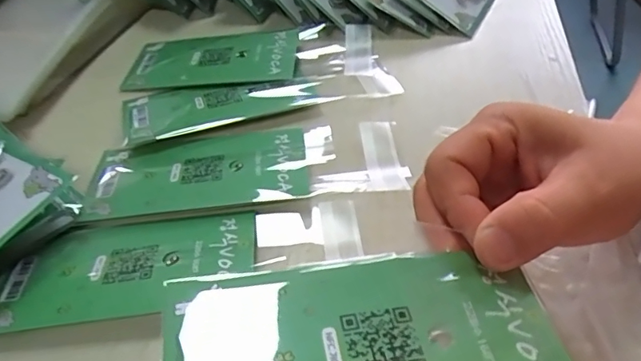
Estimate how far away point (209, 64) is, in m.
0.378
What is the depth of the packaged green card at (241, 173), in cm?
30.1
